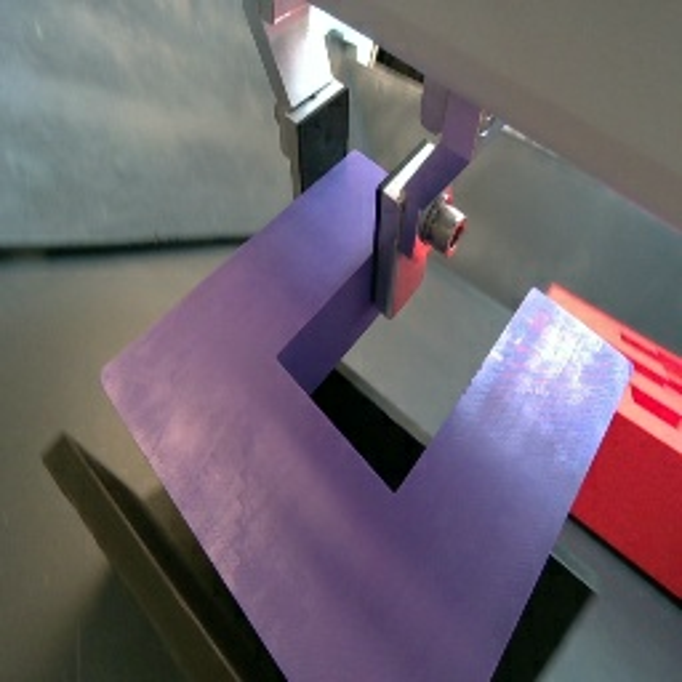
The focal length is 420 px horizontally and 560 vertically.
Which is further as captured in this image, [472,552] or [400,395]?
[400,395]

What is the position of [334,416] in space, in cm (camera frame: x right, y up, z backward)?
(0.0, -2.0, -14.8)

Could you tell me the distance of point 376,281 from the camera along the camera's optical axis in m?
0.13

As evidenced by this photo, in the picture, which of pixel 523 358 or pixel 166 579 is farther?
pixel 523 358

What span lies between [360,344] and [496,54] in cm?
23.3

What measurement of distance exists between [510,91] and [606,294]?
0.49 metres

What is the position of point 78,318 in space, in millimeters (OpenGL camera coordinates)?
(-124, 8, -200)

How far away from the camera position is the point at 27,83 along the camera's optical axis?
234 mm

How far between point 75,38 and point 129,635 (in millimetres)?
279

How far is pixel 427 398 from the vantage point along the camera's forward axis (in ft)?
0.89

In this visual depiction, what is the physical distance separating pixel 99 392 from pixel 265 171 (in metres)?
0.26

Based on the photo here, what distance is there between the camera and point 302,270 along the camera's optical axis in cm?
12.2

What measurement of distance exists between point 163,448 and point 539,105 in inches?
3.64

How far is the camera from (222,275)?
122mm

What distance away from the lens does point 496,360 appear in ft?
0.36

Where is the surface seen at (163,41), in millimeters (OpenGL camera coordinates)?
(-133, 177, -324)

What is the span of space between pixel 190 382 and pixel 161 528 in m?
0.04

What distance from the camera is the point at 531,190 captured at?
498 mm

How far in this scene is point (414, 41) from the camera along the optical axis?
0.07 metres

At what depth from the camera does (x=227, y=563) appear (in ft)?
0.29

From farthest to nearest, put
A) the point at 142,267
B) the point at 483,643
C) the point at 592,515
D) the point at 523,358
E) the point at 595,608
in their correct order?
the point at 142,267, the point at 592,515, the point at 595,608, the point at 523,358, the point at 483,643

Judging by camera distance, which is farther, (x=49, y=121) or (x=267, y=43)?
(x=49, y=121)

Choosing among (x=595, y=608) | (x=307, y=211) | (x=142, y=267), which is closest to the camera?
(x=307, y=211)
